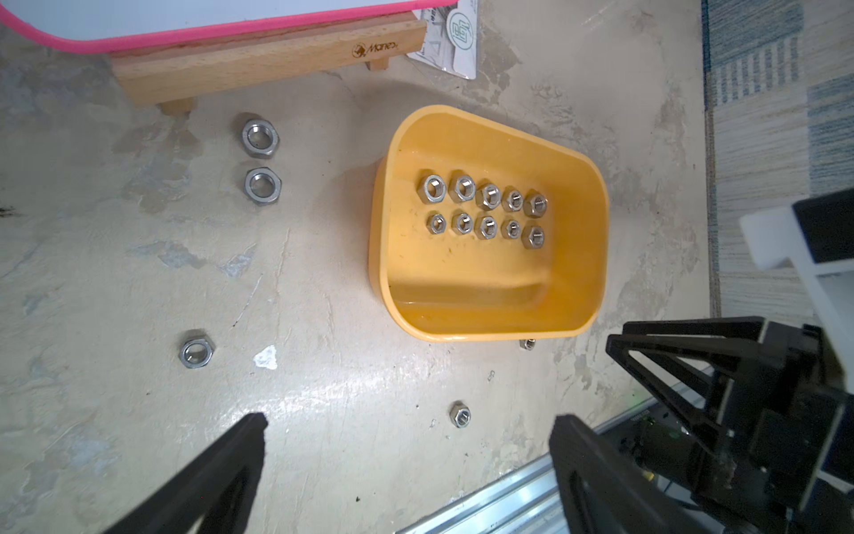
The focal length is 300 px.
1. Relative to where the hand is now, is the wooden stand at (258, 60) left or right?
Left!
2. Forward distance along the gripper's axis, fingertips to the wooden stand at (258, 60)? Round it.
Still 0.14 m.
